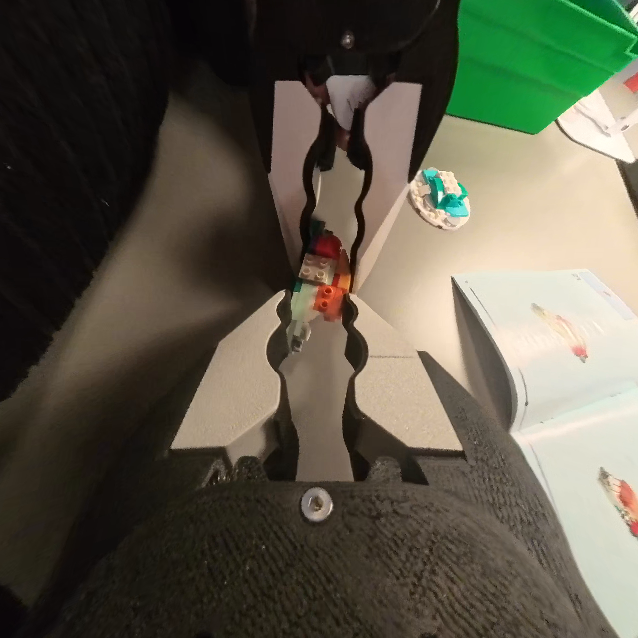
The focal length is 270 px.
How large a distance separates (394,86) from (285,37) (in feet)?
0.183

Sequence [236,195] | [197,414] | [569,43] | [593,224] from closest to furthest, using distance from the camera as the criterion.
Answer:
[197,414]
[236,195]
[569,43]
[593,224]

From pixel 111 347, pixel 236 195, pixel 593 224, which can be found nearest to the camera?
pixel 111 347

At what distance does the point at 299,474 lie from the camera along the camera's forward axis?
0.451 ft

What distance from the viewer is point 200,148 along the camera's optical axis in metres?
0.185

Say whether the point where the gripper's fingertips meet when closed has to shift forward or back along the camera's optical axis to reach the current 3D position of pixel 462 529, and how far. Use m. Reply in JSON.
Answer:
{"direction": "back", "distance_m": 0.106}

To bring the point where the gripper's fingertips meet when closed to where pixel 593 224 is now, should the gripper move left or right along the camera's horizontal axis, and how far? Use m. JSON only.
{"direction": "right", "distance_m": 0.331}

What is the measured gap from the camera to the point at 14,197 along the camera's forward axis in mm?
80

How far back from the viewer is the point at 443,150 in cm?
27.6

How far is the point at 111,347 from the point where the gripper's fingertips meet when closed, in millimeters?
107

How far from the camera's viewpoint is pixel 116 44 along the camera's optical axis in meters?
0.110

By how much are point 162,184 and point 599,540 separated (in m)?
0.364

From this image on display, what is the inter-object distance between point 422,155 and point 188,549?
16.0cm

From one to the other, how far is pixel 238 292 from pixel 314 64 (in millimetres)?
119

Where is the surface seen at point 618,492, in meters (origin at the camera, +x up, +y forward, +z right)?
(-0.125, 0.192, 0.215)

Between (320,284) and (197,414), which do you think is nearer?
(197,414)

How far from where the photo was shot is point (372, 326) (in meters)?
0.106

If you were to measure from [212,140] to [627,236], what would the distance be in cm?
48.9

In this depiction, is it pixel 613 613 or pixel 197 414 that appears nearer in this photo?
pixel 197 414

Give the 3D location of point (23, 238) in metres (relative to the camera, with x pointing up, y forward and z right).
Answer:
(0.026, 0.086, -0.094)

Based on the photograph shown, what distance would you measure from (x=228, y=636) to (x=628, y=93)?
0.959m

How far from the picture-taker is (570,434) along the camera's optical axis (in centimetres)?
19.7

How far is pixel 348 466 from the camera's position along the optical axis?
5.74 inches

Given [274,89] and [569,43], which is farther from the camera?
[569,43]

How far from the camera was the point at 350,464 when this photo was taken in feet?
0.481

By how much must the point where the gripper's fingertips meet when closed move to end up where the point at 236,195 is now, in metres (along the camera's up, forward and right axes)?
(0.070, 0.028, -0.055)

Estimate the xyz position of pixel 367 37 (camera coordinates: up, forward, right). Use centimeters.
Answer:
(12.2, 11.6, 2.1)
